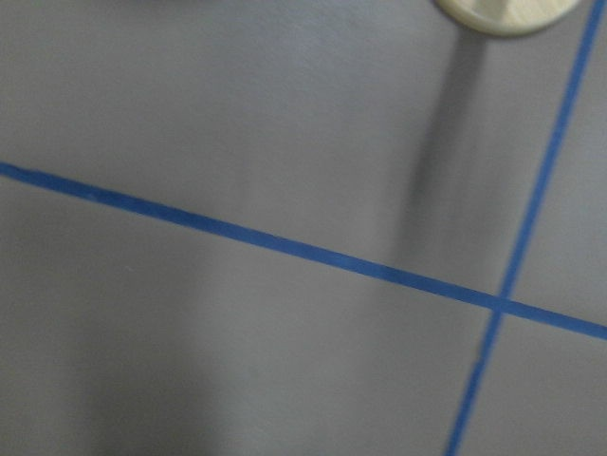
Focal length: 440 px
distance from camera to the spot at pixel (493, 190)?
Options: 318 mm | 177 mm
318 mm
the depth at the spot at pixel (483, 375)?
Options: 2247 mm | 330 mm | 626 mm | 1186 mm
330 mm
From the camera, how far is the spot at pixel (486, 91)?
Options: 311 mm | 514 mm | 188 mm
311 mm
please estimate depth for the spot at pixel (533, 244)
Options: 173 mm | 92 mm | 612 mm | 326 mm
326 mm
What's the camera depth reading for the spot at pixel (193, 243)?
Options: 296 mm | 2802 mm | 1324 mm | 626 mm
296 mm
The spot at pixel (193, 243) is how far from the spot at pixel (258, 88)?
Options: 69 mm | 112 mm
112 mm
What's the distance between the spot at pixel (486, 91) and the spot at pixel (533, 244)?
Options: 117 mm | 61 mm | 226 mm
117 mm
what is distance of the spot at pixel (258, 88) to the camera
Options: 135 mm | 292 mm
292 mm
